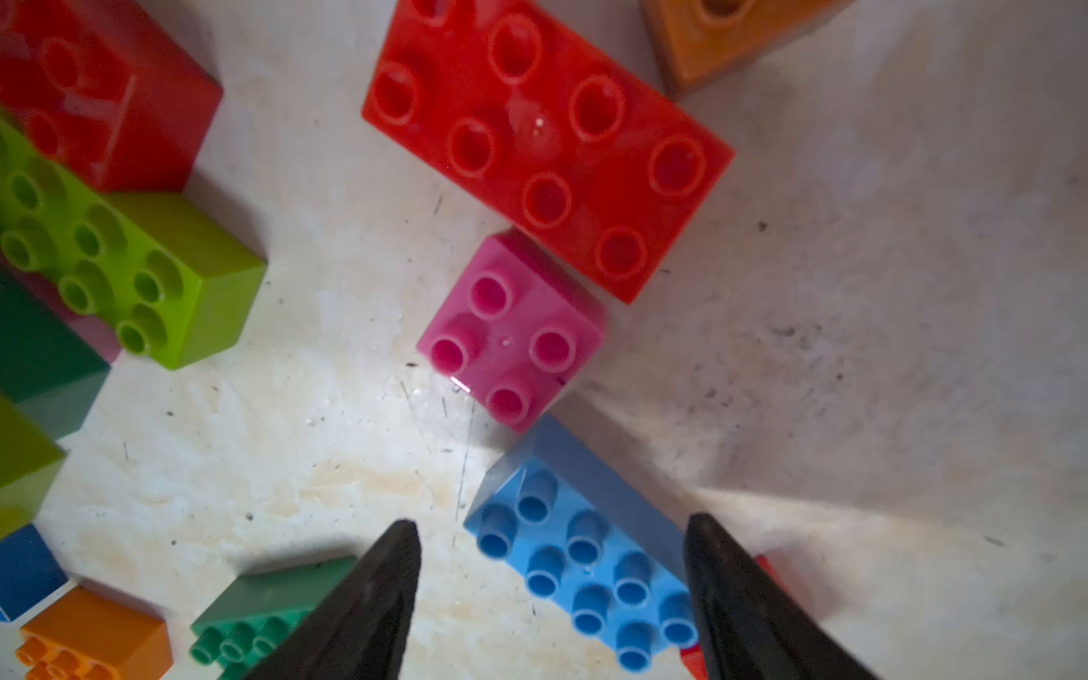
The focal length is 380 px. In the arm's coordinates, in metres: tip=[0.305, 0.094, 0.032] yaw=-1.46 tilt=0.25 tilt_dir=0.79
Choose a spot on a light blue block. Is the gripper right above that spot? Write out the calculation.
Light blue block: pixel (582, 564)
Where the gripper would land: (551, 540)
Offset right in the image ≈ 0.009 m
Offset up in the image ≈ -0.002 m
Image right, in the arm's axes = (cos(yaw), sin(yaw)) = (cos(-1.46), sin(-1.46)) = (0.111, -0.994)
Image up, in the arm's axes = (-sin(yaw), cos(yaw)) = (0.994, 0.111)
Move = offset right × image right + offset up × image up = 0.009 × (0.111, -0.994) + (-0.002) × (0.994, 0.111) = (-0.001, -0.009) m
Goal = tip + move = (0.305, 0.094) + (-0.001, -0.009) = (0.304, 0.085) m
Length of the move = √((-0.001)² + (-0.009)²) = 0.009 m
Lined up (within 0.02 m)? 0.009 < 0.02, so yes
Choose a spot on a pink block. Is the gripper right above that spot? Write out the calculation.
Pink block: pixel (512, 329)
Where the gripper would land: (551, 540)
Offset right in the image ≈ -0.008 m
Offset up in the image ≈ 0.053 m
Image right, in the arm's axes = (cos(yaw), sin(yaw)) = (cos(-1.46), sin(-1.46)) = (0.111, -0.994)
Image up, in the arm's axes = (-sin(yaw), cos(yaw)) = (0.994, 0.111)
Move = offset right × image right + offset up × image up = -0.008 × (0.111, -0.994) + 0.053 × (0.994, 0.111) = (0.052, 0.014) m
Goal = tip + move = (0.305, 0.094) + (0.052, 0.014) = (0.357, 0.108) m
Length of the move = √(0.052² + 0.014²) = 0.054 m
Lined up (within 0.02 m)? 0.054 ≥ 0.02, so no
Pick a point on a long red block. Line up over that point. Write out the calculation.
Long red block: pixel (547, 136)
Where the gripper would land: (551, 540)
Offset right in the image ≈ 0.000 m
Offset up in the image ≈ 0.088 m
Image right, in the arm's axes = (cos(yaw), sin(yaw)) = (cos(-1.46), sin(-1.46)) = (0.111, -0.994)
Image up, in the arm's axes = (-sin(yaw), cos(yaw)) = (0.994, 0.111)
Move = offset right × image right + offset up × image up = 0.000 × (0.111, -0.994) + 0.088 × (0.994, 0.111) = (0.087, 0.010) m
Goal = tip + move = (0.305, 0.094) + (0.087, 0.010) = (0.392, 0.104) m
Length of the move = √(0.087² + 0.010²) = 0.088 m
Lined up to begin with (within 0.02 m)? 0.088 ≥ 0.02, so no
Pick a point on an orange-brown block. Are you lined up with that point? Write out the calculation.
Orange-brown block: pixel (725, 35)
Where the gripper would land: (551, 540)
Offset right in the image ≈ 0.028 m
Offset up in the image ≈ 0.101 m
Image right, in the arm's axes = (cos(yaw), sin(yaw)) = (cos(-1.46), sin(-1.46)) = (0.111, -0.994)
Image up, in the arm's axes = (-sin(yaw), cos(yaw)) = (0.994, 0.111)
Move = offset right × image right + offset up × image up = 0.028 × (0.111, -0.994) + 0.101 × (0.994, 0.111) = (0.104, -0.017) m
Goal = tip + move = (0.305, 0.094) + (0.104, -0.017) = (0.409, 0.077) m
Length of the move = √(0.104² + (-0.017)²) = 0.105 m
Lined up (within 0.02 m)? 0.105 ≥ 0.02, so no
